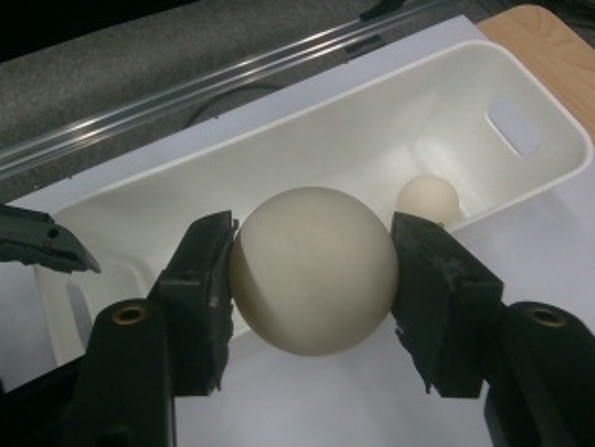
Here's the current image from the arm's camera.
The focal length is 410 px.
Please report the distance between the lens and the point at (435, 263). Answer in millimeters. 79 mm
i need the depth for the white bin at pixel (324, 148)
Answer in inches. 10.4 in
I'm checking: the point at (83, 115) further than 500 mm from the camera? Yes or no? yes
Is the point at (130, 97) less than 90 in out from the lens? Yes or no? yes
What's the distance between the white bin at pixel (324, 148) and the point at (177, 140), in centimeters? 13.3 cm
